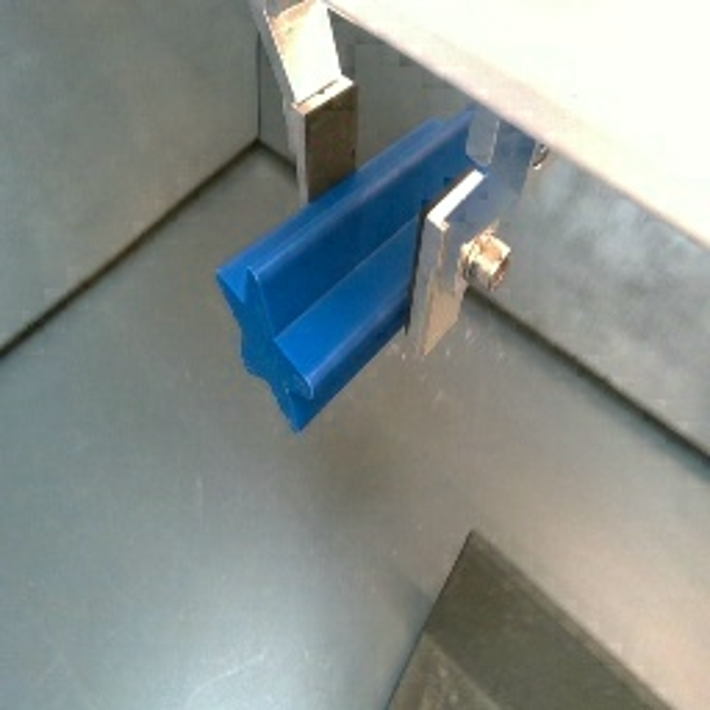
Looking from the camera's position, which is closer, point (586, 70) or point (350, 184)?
point (586, 70)

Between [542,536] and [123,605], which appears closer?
[123,605]

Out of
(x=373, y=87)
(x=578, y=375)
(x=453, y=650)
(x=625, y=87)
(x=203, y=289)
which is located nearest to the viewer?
(x=625, y=87)

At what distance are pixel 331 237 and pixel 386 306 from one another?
0.02 meters

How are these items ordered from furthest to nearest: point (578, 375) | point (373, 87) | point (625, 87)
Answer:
point (373, 87) → point (578, 375) → point (625, 87)

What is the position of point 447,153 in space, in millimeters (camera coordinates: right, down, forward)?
(35, -54, 152)

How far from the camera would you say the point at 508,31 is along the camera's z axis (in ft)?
0.22

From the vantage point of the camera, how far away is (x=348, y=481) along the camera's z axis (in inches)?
8.78

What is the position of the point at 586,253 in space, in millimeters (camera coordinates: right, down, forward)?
(138, -45, 248)

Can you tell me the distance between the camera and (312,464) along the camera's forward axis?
0.23 metres

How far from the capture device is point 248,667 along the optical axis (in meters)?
0.18

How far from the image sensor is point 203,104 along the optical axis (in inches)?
12.32

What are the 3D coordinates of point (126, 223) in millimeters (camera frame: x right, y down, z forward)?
(-145, -67, 283)

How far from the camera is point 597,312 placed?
0.808 feet

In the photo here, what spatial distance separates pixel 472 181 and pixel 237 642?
16.8 cm

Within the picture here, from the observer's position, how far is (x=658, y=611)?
0.20m

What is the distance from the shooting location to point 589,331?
248mm

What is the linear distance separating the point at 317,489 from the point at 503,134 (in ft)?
0.52

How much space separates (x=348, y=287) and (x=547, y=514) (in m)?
0.15

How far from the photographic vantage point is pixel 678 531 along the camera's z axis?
0.22 metres

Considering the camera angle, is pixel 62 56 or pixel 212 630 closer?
pixel 212 630

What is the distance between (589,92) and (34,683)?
0.24 m

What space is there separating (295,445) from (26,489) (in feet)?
0.44
